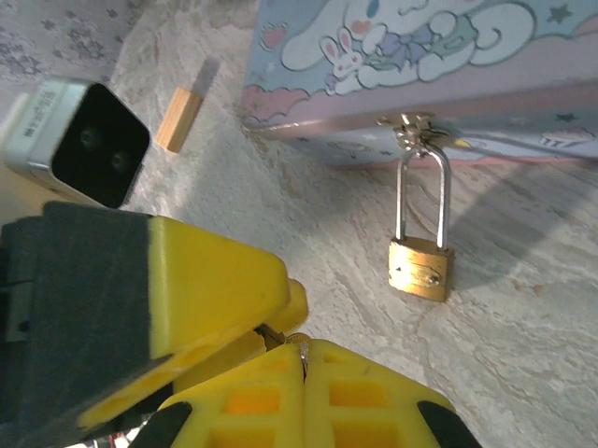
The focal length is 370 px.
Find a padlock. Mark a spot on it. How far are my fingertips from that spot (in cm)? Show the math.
Where the fingertips would meet: pixel (304, 362), depth ≈ 9.3 cm
Padlock: pixel (420, 263), depth ≈ 17.1 cm
Forward = object depth - fingertip depth = 17.1 - 9.3 = 7.8 cm
Right of the fingertips ≈ 5.5 cm
Down from the fingertips ≈ -1.7 cm
Straight-line distance = sqrt(forward^2 + right^2 + down^2) = sqrt(7.8^2 + 5.5^2 + (-1.7)^2) = 9.7 cm
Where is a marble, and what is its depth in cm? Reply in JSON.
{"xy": [507, 349], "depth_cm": 15.8}
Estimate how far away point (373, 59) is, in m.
0.140
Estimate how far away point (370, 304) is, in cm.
20.3
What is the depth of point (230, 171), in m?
0.304
